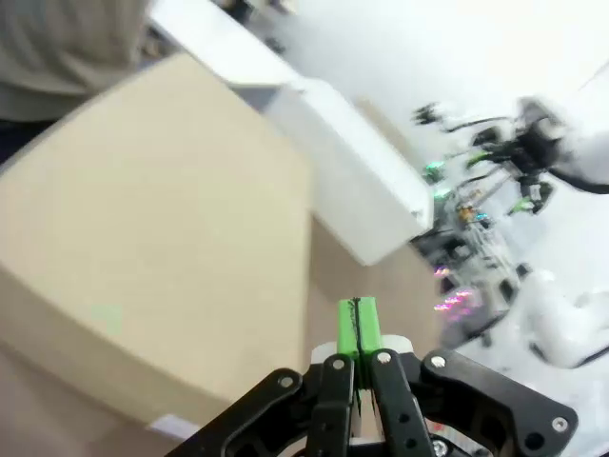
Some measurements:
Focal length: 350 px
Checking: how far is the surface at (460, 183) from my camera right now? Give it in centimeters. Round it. The camera is 248 centimeters from the surface at (460, 183).
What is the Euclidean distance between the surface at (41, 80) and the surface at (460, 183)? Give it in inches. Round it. Best guess: 104 inches.
